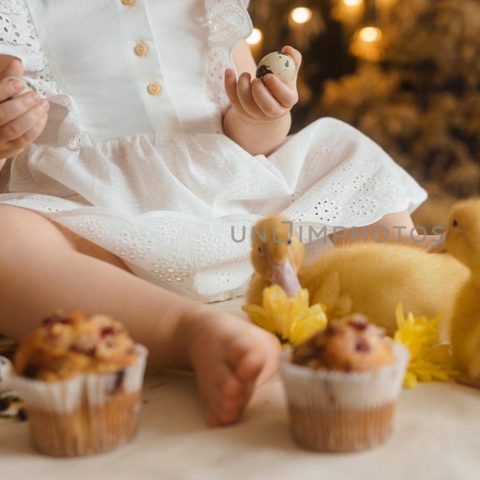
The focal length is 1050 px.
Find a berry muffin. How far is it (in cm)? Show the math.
Position in the image: (80, 384)
Opposite edges: (74, 312), (84, 454)
Apparent size = √((84 − 74)² + (454 − 312)²) = 142 px
Real size ≈ 7.2 cm
Distance from the camera = focal length × real size ÷ apparent size = 1050 × 7.2 ÷ 142 = 53.2 cm
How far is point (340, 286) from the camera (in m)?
0.671
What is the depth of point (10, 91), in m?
0.698
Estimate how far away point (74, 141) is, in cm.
83.2
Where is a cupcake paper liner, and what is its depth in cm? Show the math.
Position in the image: (84, 410)
Opposite edges: (29, 424), (139, 395)
Apparent size = √((139 − 29)² + (424 − 395)²) = 114 px
Real size ≈ 5.8 cm
Distance from the camera = focal length × real size ÷ apparent size = 1050 × 5.8 ÷ 114 = 53.4 cm
